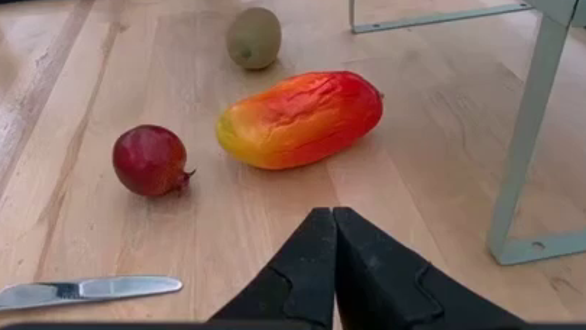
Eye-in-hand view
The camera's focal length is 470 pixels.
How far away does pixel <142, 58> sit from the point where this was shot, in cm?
Estimated at 49.3 centimetres.
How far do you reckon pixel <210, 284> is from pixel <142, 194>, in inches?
About 3.3 inches apart.
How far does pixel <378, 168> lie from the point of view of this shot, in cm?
Roughly 33.5 centimetres from the viewpoint.
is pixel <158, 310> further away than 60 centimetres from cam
No.
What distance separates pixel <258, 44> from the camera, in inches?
Somewhere near 17.0 inches.
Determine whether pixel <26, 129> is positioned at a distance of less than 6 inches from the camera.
No.
